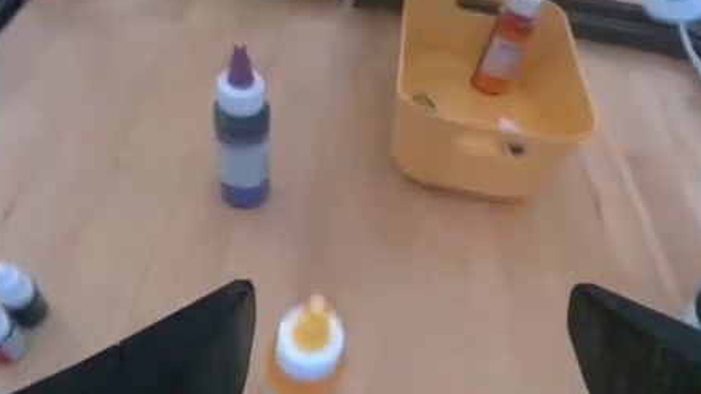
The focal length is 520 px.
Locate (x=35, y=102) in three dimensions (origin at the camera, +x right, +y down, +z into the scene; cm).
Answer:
(-23.4, -6.9, 39.2)

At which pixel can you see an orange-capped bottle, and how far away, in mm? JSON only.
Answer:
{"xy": [301, 369], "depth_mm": 202}

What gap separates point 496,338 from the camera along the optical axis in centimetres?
31.9

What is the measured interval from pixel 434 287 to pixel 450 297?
0.039 feet

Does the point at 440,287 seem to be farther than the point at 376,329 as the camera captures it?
Yes

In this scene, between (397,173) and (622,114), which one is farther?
(622,114)

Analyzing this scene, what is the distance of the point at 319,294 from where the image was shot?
32.1cm

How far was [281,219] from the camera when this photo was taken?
1.164 feet

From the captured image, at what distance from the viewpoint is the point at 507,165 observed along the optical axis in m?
0.362

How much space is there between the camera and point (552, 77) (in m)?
0.438

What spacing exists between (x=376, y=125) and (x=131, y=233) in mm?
209

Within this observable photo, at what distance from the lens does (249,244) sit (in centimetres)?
33.7

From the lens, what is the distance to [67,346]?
274 mm

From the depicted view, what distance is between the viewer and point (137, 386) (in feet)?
0.211

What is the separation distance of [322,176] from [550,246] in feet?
0.576

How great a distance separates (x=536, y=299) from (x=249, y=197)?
8.05 inches

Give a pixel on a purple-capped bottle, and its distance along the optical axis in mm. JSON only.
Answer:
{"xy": [239, 128], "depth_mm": 310}

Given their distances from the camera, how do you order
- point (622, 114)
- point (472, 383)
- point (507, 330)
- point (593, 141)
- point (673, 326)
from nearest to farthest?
point (673, 326)
point (472, 383)
point (507, 330)
point (593, 141)
point (622, 114)

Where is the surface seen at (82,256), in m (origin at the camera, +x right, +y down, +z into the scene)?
(-0.161, 0.036, 0.312)

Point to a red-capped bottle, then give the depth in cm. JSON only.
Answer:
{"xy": [505, 35], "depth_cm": 43.8}
